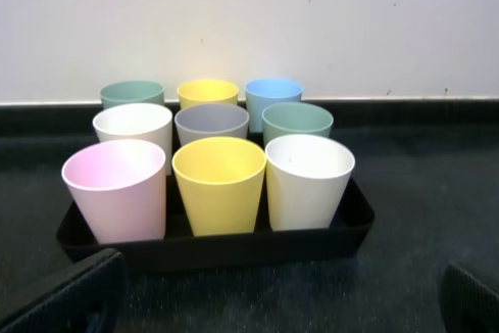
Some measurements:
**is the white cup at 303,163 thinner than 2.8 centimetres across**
No

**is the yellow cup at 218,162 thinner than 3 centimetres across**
No

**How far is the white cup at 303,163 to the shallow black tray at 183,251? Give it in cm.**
13.0

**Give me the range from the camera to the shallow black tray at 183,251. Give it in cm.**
26.4

